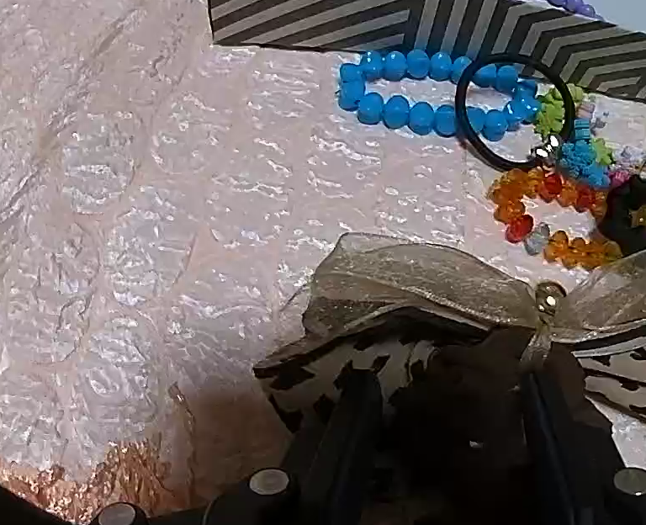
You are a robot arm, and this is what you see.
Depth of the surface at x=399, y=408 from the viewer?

4.1 inches

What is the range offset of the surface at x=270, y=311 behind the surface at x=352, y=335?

1.1 inches

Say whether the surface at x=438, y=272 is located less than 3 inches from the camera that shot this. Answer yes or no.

no

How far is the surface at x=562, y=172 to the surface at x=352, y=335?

4.1 inches

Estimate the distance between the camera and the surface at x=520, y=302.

4.6 inches

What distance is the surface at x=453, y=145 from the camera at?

6.8 inches

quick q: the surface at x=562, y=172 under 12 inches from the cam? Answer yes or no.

yes

